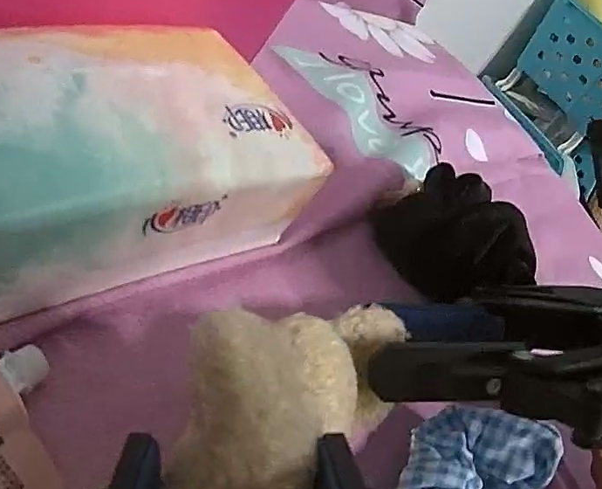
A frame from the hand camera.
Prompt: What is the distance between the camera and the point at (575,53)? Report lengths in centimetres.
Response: Estimated at 75.3 centimetres.

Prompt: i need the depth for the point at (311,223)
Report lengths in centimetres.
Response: It's 23.9 centimetres away.

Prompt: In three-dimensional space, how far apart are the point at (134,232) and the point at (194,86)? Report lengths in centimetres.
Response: Approximately 5.5 centimetres.

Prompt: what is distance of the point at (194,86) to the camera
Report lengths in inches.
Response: 6.6 inches or so.

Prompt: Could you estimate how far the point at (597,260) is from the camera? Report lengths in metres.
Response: It's roughly 0.435 metres from the lens.

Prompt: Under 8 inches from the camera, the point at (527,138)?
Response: No.

